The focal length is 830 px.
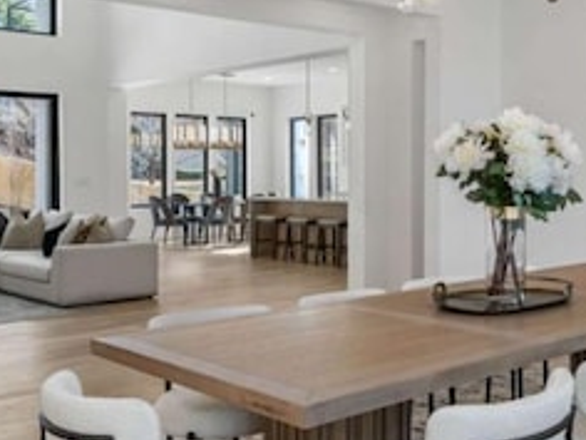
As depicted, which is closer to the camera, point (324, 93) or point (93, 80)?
point (93, 80)

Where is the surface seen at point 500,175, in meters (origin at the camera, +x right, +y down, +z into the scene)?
(0.73, -0.16, 2.84)

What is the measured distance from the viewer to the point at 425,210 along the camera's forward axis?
7.03 meters

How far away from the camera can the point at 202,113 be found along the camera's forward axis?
1668 cm

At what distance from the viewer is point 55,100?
12442 mm

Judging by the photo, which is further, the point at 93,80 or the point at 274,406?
the point at 93,80

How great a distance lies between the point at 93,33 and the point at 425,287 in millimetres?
10010

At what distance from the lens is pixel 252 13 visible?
7.18m

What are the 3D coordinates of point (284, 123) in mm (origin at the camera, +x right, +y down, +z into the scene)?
(-112, -2039, 17587)

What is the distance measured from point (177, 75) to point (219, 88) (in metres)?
5.66

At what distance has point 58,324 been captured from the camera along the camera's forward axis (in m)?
7.58

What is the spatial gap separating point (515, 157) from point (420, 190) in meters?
4.78

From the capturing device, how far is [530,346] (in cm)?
239

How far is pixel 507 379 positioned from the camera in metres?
4.87

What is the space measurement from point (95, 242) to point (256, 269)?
3023mm

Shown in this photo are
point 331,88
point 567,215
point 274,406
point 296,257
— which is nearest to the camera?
point 274,406

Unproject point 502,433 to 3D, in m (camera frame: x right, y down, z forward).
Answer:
(0.48, 0.48, 1.87)

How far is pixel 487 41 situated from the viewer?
22.3 feet

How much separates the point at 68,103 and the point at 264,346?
34.9 ft

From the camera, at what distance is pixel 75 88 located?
41.1 ft

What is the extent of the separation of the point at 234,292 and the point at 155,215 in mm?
5584

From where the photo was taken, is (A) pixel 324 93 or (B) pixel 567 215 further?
(A) pixel 324 93

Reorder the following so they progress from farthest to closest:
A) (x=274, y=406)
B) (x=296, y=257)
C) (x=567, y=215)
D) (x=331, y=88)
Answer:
1. (x=331, y=88)
2. (x=296, y=257)
3. (x=567, y=215)
4. (x=274, y=406)
